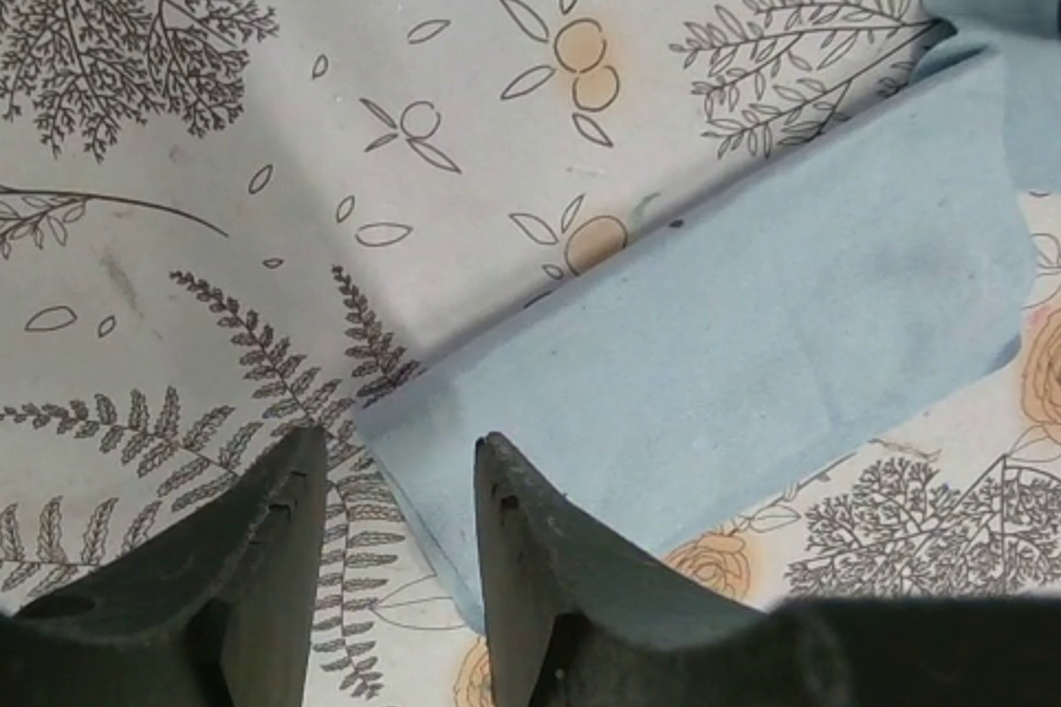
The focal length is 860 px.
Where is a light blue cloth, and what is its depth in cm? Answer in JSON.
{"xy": [848, 287], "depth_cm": 17.6}
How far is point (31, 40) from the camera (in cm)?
13.5
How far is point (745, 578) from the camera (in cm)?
19.5
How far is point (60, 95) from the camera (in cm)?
13.8
